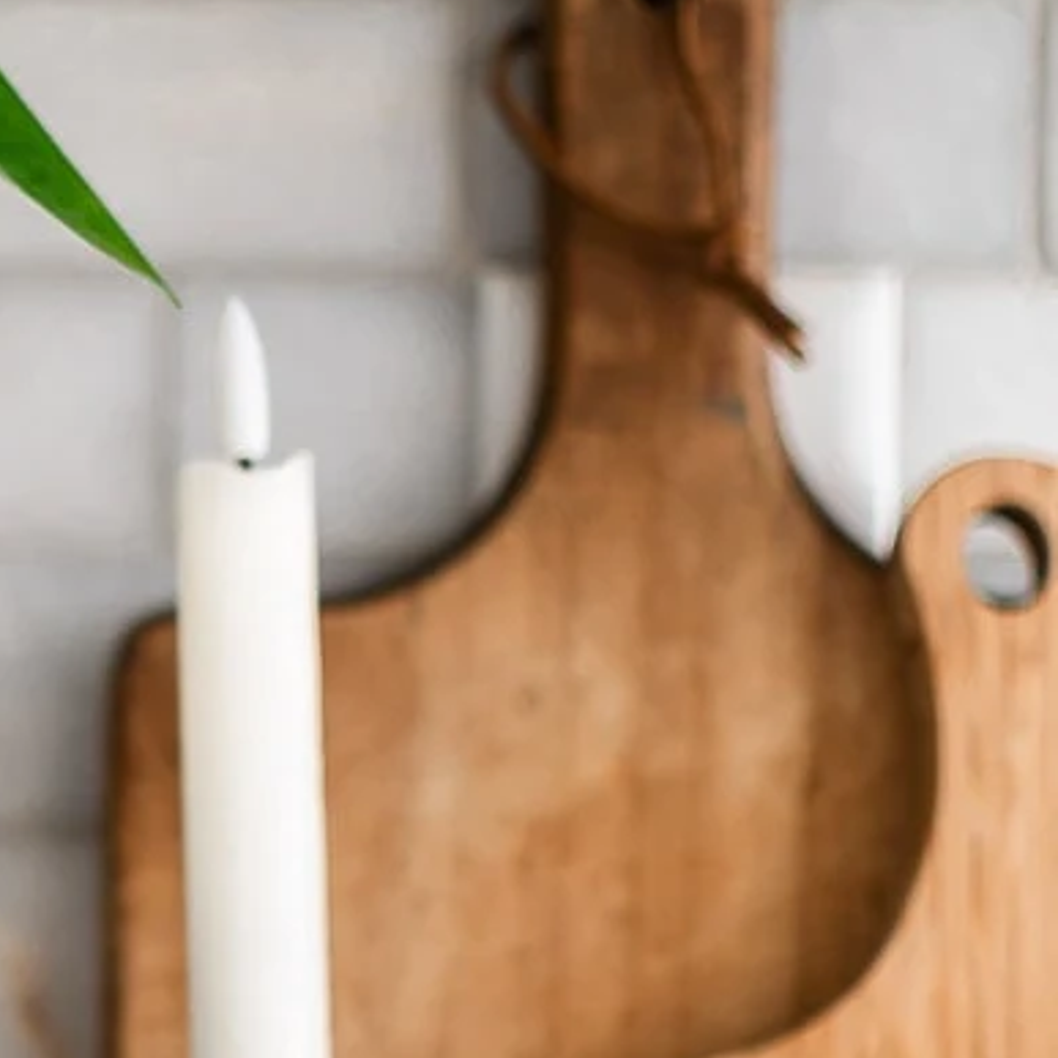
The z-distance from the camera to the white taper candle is 29 inches.
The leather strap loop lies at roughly 33 inches from the camera.
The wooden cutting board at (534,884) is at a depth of 33 inches.
